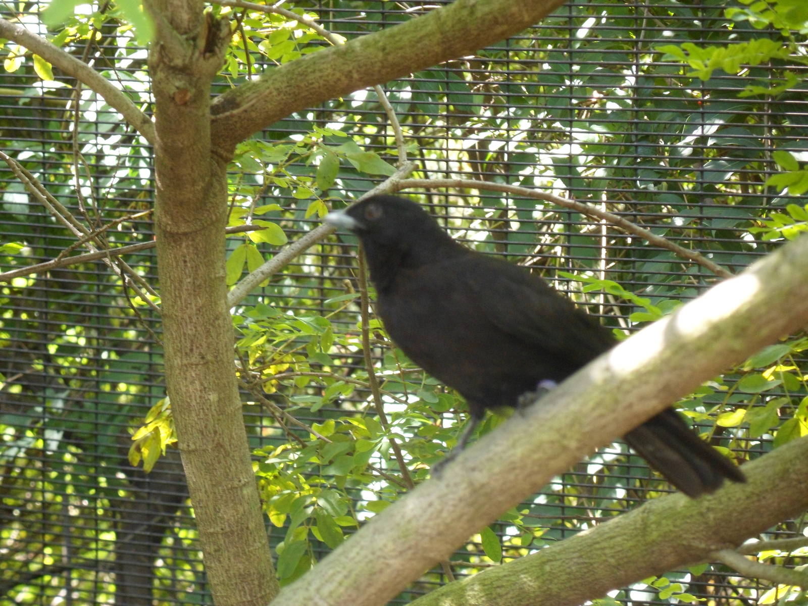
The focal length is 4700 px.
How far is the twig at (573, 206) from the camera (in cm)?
485.0
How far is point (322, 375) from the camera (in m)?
4.910
